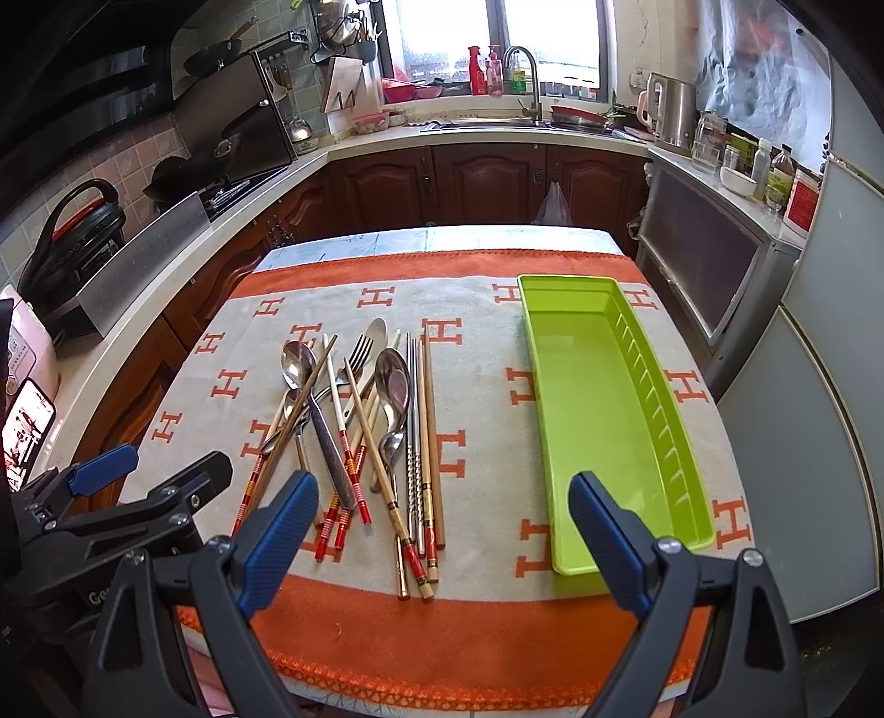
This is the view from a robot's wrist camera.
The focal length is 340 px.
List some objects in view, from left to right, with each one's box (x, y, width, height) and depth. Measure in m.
orange and white tablecloth: [123, 249, 629, 467], 0.178 m
wooden chopstick: [243, 334, 95, 187], 0.257 m
metal fork: [260, 334, 113, 121], 0.347 m
metal spoon: [281, 341, 75, 169], 0.335 m
wooden chopstick: [334, 445, 31, 107], 0.237 m
wooden chopstick: [344, 358, 90, 242], 0.197 m
metal spoon: [376, 349, 35, 143], 0.304 m
wooden chopstick: [417, 352, 22, 231], 0.230 m
green plastic tray: [518, 275, 196, 301], 0.285 m

